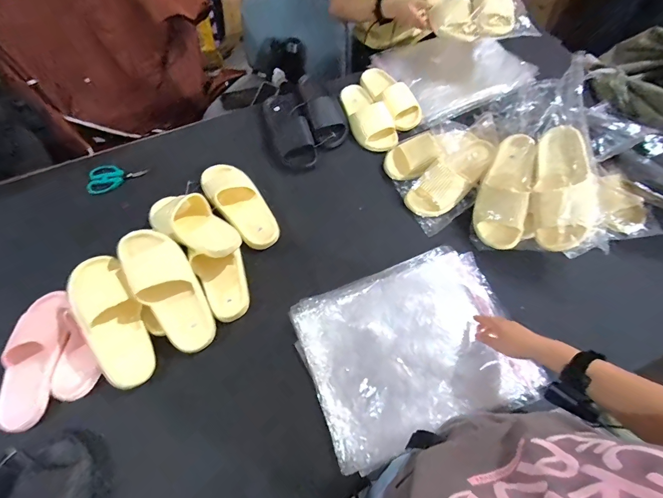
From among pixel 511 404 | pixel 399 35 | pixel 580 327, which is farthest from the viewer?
pixel 399 35

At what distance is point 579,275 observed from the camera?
29.22 inches

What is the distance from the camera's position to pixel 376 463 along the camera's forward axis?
58.9cm

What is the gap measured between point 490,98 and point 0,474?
52.29 inches

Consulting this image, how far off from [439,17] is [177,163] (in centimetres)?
83.8

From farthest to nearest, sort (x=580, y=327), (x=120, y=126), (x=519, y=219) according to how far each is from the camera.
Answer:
(x=120, y=126), (x=580, y=327), (x=519, y=219)

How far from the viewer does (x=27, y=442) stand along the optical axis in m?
0.61

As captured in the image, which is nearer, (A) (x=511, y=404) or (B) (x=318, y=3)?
(A) (x=511, y=404)

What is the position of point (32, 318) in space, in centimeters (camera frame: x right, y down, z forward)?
(-61.1, 14.3, 69.7)

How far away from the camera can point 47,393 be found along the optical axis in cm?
65.0

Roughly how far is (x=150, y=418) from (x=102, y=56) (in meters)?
1.24

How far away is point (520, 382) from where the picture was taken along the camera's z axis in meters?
0.64

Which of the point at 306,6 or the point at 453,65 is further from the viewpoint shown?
the point at 306,6

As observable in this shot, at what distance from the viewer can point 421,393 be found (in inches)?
25.33

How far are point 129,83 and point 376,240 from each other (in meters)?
1.15

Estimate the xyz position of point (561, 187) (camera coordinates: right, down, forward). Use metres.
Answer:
(0.449, -0.120, 0.660)

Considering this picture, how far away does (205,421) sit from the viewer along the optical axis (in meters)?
0.69

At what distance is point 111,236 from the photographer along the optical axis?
902 mm

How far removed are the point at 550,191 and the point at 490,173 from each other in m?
0.13

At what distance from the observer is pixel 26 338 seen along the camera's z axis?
0.67 meters

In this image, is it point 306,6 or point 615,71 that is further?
point 306,6

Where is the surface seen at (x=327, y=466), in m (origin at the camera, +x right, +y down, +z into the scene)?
(-0.008, 0.439, 0.685)

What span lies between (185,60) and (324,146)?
0.82 meters
